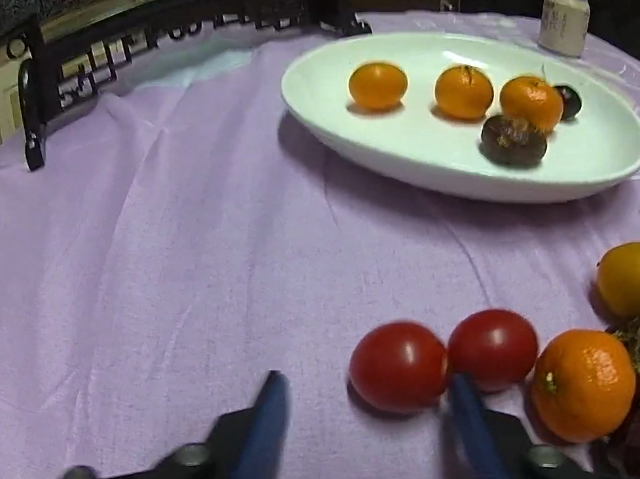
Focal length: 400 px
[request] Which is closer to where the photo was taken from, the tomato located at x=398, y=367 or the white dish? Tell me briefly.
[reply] Going with the tomato.
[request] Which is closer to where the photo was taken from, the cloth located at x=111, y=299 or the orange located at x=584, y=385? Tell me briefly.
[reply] Going with the orange.
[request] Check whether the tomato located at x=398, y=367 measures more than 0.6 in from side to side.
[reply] yep
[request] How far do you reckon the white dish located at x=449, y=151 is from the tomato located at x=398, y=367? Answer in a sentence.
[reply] My estimate is 6.1 in.
